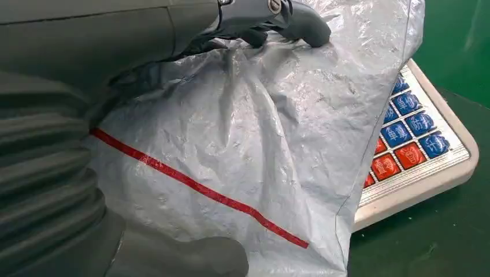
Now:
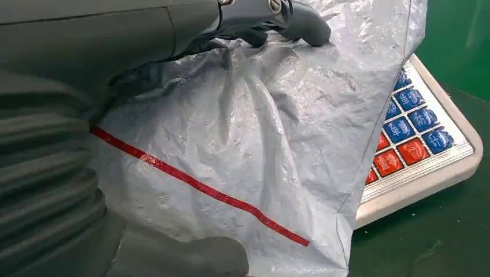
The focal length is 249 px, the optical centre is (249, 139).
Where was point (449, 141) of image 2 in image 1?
[445, 145]
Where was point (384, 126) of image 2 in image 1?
[382, 130]
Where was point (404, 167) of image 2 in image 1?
[401, 171]
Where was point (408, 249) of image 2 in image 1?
[404, 252]
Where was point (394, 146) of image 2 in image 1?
[391, 150]
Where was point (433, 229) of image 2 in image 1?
[429, 233]
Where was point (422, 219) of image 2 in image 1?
[418, 223]
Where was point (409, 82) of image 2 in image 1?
[407, 86]
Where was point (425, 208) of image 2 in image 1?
[422, 212]
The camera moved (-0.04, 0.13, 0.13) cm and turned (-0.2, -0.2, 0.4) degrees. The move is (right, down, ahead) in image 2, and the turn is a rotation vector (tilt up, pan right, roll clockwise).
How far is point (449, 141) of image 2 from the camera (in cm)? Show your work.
In image 1: (445, 145)
Lens distortion: small
Without the rotation = (445, 145) rotated by (0.2, 0.2, -0.4) degrees = (446, 143)
Disparity in x = 446 − 449 = -3 px, too small to triangulate
Depth ≈ 14.6 cm
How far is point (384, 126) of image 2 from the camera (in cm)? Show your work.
In image 1: (382, 130)
Lens distortion: small
Without the rotation = (382, 130) rotated by (0.2, 0.2, -0.4) degrees = (383, 128)
Disparity in y = 128 − 126 = 2 px, too small to triangulate
Depth ≈ 15.2 cm
